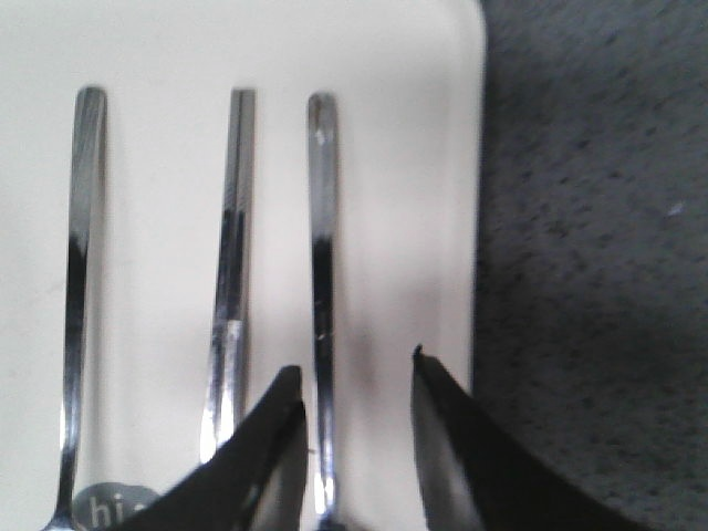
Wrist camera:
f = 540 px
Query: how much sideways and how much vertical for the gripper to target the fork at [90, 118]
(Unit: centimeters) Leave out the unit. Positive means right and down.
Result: -9.2, -4.8
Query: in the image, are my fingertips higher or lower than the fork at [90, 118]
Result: Lower
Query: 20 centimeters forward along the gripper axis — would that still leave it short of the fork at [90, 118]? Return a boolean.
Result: False
